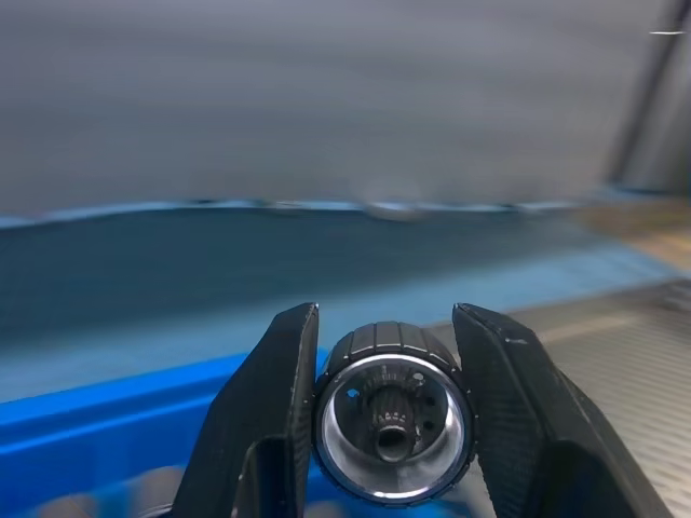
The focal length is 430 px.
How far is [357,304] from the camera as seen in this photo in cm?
41.4

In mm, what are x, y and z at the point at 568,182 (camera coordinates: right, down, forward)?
(416, -154, 791)

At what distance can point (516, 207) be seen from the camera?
2.511 ft

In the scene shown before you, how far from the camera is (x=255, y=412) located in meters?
0.061

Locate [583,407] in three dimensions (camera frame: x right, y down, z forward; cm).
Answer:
(3.4, 2.1, 6.1)

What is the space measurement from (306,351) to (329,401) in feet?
0.046

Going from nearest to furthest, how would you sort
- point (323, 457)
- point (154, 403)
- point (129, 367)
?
point (323, 457) < point (154, 403) < point (129, 367)

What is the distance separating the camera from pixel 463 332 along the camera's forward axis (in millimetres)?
92

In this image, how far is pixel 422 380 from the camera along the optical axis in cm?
8.1

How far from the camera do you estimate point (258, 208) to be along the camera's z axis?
0.581 m

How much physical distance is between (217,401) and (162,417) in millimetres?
175

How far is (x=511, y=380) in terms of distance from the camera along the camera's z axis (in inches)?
2.62

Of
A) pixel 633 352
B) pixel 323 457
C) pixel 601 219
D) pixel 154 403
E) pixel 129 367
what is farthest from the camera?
pixel 601 219

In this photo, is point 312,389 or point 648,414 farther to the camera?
point 648,414

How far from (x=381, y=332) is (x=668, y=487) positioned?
0.944 feet

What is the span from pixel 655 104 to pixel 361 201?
0.617 meters

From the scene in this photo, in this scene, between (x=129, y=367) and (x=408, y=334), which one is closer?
(x=408, y=334)

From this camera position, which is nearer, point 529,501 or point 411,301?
point 529,501

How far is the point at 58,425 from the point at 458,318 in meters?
0.197

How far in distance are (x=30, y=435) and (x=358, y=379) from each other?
0.188m

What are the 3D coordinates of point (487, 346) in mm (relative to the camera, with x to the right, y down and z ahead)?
(26, 15, 78)

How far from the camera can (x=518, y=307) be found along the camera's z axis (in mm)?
447

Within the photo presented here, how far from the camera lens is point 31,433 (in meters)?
0.190
